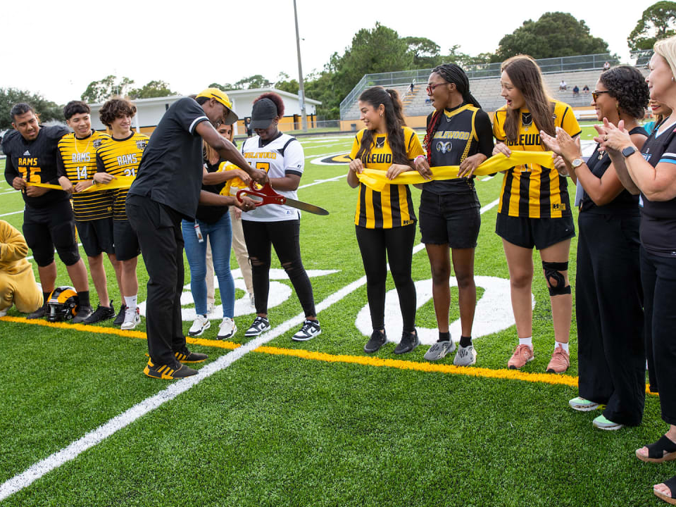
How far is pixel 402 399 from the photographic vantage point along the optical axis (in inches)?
146

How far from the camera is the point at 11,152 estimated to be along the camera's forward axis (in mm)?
5871

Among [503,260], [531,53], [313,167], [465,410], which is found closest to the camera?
[465,410]

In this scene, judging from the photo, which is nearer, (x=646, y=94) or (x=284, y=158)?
(x=646, y=94)

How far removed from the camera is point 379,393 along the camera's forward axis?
149 inches

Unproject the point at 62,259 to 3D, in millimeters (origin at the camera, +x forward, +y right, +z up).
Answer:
(5614, -2671, -58)

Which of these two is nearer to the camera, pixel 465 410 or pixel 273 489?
pixel 273 489

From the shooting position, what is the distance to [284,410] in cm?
362

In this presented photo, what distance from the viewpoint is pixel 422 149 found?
14.2ft

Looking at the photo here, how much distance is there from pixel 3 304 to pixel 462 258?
15.7 feet

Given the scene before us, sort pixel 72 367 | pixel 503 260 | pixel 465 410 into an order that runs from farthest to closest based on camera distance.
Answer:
pixel 503 260, pixel 72 367, pixel 465 410

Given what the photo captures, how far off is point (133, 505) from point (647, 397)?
296 centimetres

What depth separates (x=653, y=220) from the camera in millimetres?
2533

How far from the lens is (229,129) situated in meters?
5.14

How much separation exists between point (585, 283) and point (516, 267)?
29.2 inches

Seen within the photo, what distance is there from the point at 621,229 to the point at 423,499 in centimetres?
164

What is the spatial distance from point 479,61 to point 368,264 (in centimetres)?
8174

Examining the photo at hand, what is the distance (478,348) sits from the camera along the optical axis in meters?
4.50

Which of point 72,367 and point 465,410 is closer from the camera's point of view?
point 465,410

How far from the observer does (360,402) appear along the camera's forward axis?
12.1 ft

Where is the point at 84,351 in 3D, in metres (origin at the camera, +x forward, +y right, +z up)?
(4.88, -2.14, -0.83)

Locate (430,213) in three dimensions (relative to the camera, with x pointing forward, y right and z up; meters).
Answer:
(4.12, 0.65, 0.28)

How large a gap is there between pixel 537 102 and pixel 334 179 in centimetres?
1316
